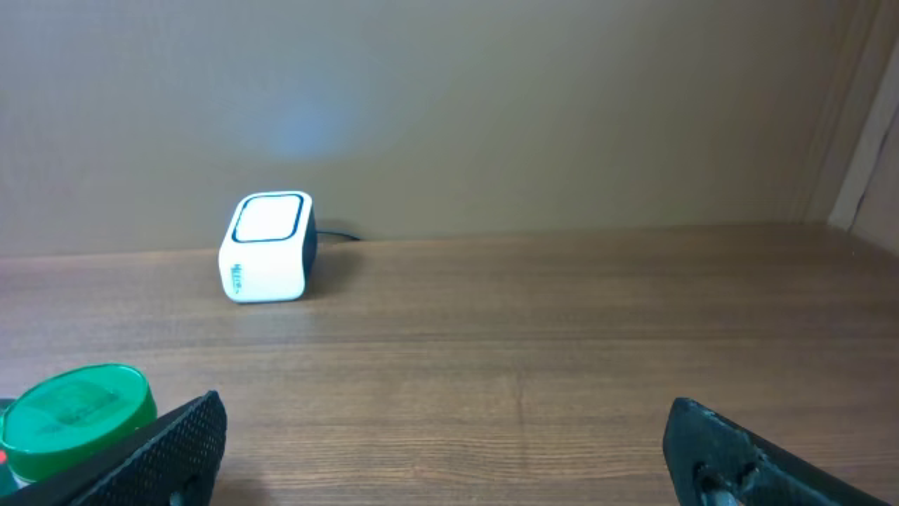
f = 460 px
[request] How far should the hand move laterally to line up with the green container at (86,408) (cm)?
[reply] 19.5 left
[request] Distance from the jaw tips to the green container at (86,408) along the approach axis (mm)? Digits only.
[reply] 113
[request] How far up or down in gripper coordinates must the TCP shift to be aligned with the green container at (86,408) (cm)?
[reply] 10.7 down
